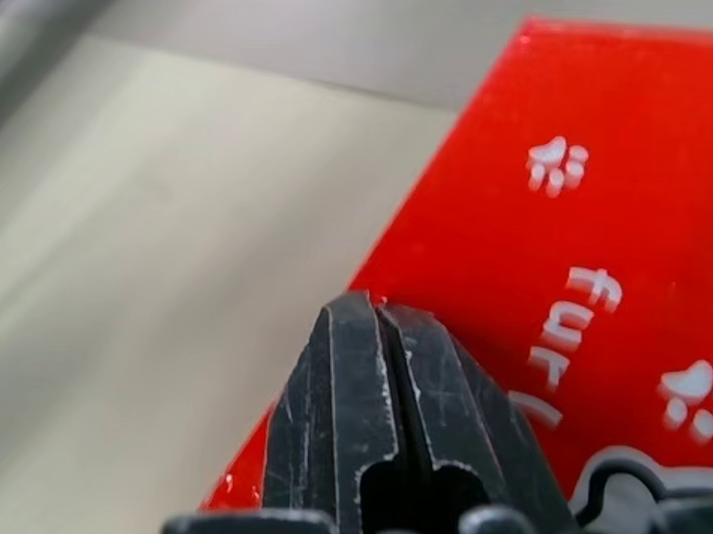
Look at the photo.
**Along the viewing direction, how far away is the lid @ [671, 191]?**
~109 millimeters

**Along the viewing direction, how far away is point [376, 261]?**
~122 millimeters

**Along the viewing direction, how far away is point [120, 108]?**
~319 millimeters

